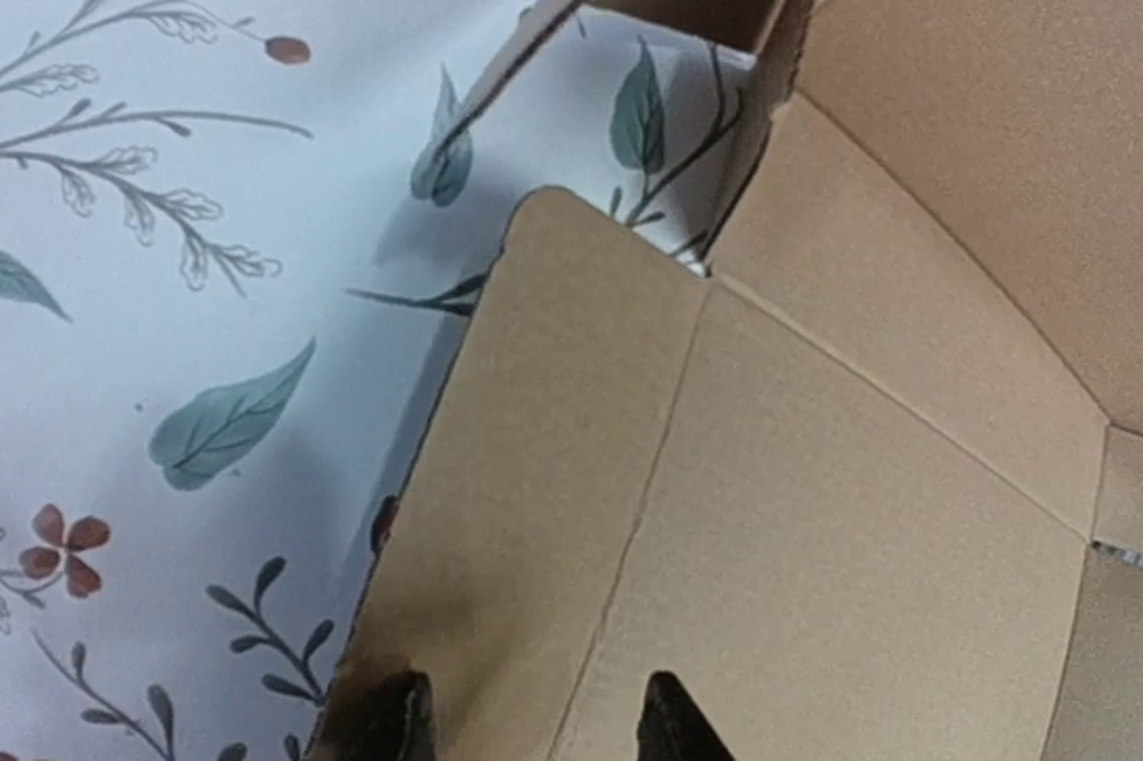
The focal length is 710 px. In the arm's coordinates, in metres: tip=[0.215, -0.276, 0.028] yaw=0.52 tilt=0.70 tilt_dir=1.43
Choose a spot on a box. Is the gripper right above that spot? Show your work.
Box: at (810, 480)
Spot straight below the gripper: (472, 655)
Offset right in the image ≈ 0.086 m
Offset up in the image ≈ 0.026 m
Image right, in the arm's axes = (cos(yaw), sin(yaw)) = (cos(0.52), sin(0.52)) = (0.868, 0.497)
Image up, in the arm's axes = (-sin(yaw), cos(yaw)) = (-0.497, 0.868)
Move = offset right · image right + offset up · image up = 0.086 · (0.868, 0.497) + 0.026 · (-0.497, 0.868) = (0.062, 0.065) m
New position = tip + move = (0.215, -0.276) + (0.062, 0.065) = (0.277, -0.211) m
Distance to move = √(0.062² + 0.065²) = 0.090 m
Lined up (within 0.02 m)? 0.090 ≥ 0.02, so no
